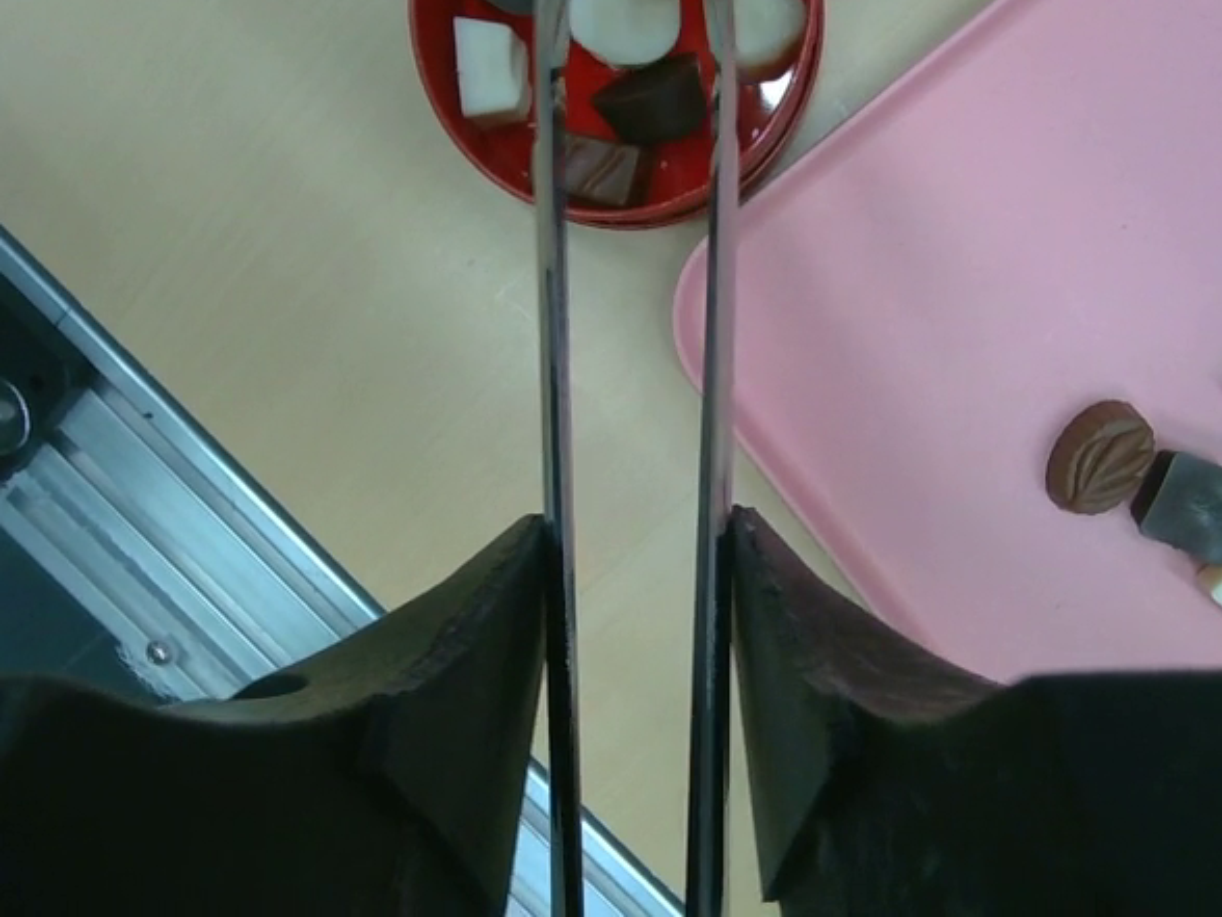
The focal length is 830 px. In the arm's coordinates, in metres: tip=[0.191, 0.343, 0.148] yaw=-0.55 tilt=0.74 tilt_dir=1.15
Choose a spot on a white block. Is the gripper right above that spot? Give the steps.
White block: at (491, 55)
Spot straight below the gripper: (699, 432)
Error right in the image ~ -0.054 m
Error up in the image ~ 0.110 m
Image right, in the arm's axes = (cos(yaw), sin(yaw)) = (cos(-0.55), sin(-0.55)) = (0.853, -0.523)
Image up, in the arm's axes = (-sin(yaw), cos(yaw)) = (0.523, 0.853)
Move = error right * image right + error up * image up = -0.054 * (0.853, -0.523) + 0.110 * (0.523, 0.853) = (0.011, 0.122) m
Goal = tip + move = (0.191, 0.343) + (0.011, 0.122) = (0.202, 0.465) m
Length of the move = sqrt(0.011**2 + 0.122**2) = 0.122 m
Lined up (within 0.02 m)? 0.122 >= 0.02, so no
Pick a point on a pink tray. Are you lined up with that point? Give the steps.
Pink tray: at (1073, 215)
Spot straight below the gripper: (699, 432)
Error right in the image ~ 0.110 m
Error up in the image ~ 0.065 m
Image right, in the arm's axes = (cos(yaw), sin(yaw)) = (cos(-0.55), sin(-0.55)) = (0.853, -0.523)
Image up, in the arm's axes = (-sin(yaw), cos(yaw)) = (0.523, 0.853)
Move = error right * image right + error up * image up = 0.110 * (0.853, -0.523) + 0.065 * (0.523, 0.853) = (0.128, -0.002) m
Goal = tip + move = (0.191, 0.343) + (0.128, -0.002) = (0.319, 0.341) m
Length of the move = sqrt(0.128**2 + (-0.002)**2) = 0.128 m
Lined up (within 0.02 m)? 0.128 >= 0.02, so no
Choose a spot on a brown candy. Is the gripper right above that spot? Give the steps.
Brown candy: at (1102, 458)
Spot straight below the gripper: (699, 432)
Error right in the image ~ 0.119 m
Error up in the image ~ -0.005 m
Image right, in the arm's axes = (cos(yaw), sin(yaw)) = (cos(-0.55), sin(-0.55)) = (0.853, -0.523)
Image up, in the arm's axes = (-sin(yaw), cos(yaw)) = (0.523, 0.853)
Move = error right * image right + error up * image up = 0.119 * (0.853, -0.523) + (-0.005) * (0.523, 0.853) = (0.099, -0.067) m
Goal = tip + move = (0.191, 0.343) + (0.099, -0.067) = (0.290, 0.276) m
Length of the move = sqrt(0.099**2 + (-0.067)**2) = 0.120 m
Lined up (within 0.02 m)? 0.120 >= 0.02, so no
